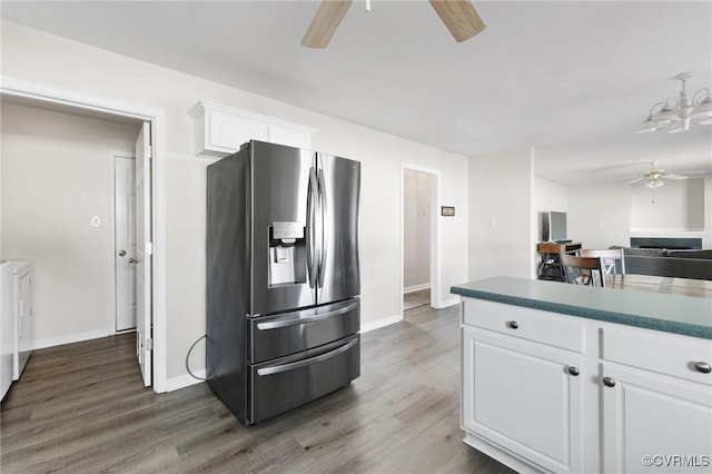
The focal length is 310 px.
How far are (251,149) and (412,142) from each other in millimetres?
2959

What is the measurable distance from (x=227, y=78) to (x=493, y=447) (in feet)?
10.3

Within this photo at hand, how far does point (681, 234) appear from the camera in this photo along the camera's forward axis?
750 centimetres

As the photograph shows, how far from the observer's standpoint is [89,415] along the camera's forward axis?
2086 mm

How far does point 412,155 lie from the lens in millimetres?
4391

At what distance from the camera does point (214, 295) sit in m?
2.42

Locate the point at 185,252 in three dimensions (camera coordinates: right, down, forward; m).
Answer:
(-1.36, 0.12, 2.50)

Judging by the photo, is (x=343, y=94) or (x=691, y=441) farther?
(x=343, y=94)

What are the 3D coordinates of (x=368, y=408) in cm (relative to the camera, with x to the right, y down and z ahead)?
(9, 119, 218)

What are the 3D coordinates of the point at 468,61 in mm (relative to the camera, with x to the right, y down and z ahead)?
(827, -1283, 2299)

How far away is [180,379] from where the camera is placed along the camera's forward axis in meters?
2.46

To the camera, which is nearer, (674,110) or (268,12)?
(268,12)

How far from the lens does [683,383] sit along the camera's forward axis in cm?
107

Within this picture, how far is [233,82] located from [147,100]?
2.18 ft

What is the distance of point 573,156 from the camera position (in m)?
5.40

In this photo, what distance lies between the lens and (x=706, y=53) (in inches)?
85.7

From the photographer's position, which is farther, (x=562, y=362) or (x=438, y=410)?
(x=438, y=410)

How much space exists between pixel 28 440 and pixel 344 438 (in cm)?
183

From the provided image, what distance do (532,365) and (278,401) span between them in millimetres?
1478

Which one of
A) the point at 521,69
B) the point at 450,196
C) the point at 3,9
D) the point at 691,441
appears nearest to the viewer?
the point at 691,441

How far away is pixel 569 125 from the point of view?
3756 millimetres

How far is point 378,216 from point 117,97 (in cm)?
272

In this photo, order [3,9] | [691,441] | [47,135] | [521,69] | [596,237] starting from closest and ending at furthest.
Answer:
[691,441] < [3,9] < [521,69] < [47,135] < [596,237]
